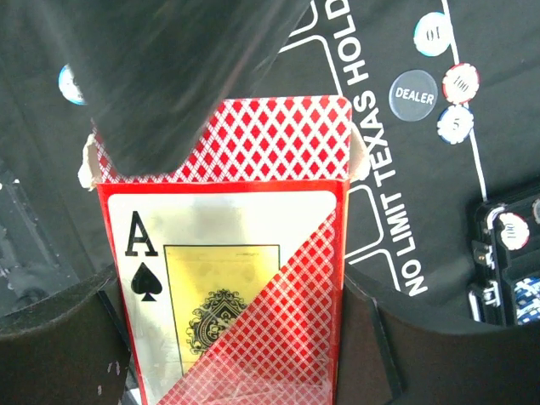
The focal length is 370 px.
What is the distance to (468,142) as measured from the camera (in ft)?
1.36

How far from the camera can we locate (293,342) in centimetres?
10.6

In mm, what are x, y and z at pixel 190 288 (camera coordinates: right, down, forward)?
(-22, 24, 101)

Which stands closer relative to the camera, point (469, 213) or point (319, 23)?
point (319, 23)

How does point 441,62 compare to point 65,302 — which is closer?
point 65,302

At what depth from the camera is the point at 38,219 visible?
339 millimetres

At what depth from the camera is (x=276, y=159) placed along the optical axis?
9.1 cm

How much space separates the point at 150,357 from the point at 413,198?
378 mm

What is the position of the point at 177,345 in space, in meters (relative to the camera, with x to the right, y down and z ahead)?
(-0.028, 0.042, 0.106)

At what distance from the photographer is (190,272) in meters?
0.10

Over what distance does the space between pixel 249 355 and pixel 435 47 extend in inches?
15.01

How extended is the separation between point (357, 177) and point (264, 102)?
1.18 inches

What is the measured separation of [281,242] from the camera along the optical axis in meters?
0.10

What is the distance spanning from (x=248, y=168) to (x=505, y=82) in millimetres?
422

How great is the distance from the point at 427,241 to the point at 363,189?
10.2 centimetres

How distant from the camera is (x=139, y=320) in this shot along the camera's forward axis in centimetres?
8.4

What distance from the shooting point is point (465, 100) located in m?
0.40

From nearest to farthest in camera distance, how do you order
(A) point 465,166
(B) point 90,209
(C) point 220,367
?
(C) point 220,367
(B) point 90,209
(A) point 465,166

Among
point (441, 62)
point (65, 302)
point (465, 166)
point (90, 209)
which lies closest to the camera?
point (65, 302)

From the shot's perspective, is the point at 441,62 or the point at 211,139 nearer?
the point at 211,139

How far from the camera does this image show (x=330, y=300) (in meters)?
0.09

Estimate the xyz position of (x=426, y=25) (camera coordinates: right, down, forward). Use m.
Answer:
(0.153, -0.175, 0.377)

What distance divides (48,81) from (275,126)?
315 mm
